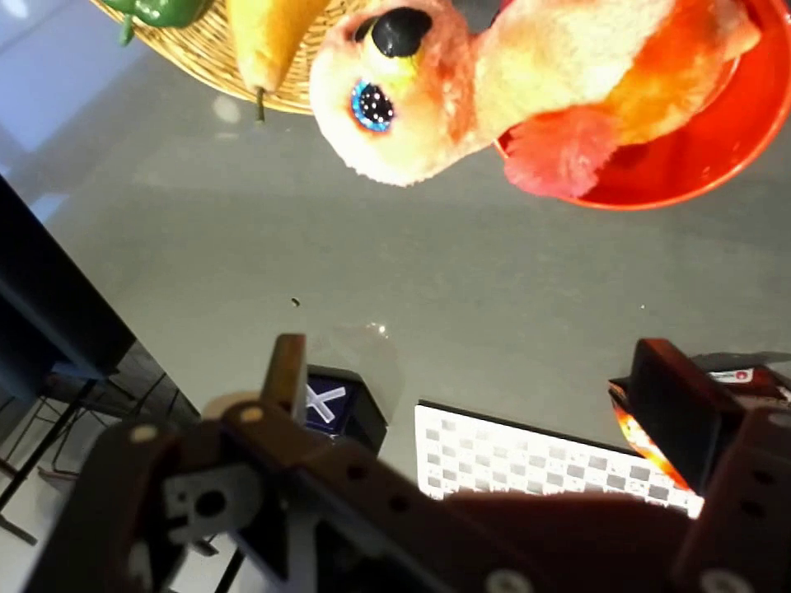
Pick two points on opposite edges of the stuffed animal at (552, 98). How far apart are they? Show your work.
Physical size ~ 16.5 cm
Edge pixels: (311, 98), (708, 98)
Size in pixels = 708 - 311 = 397 px
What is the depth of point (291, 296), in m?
0.663
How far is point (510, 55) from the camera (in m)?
0.230
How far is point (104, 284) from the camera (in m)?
0.838
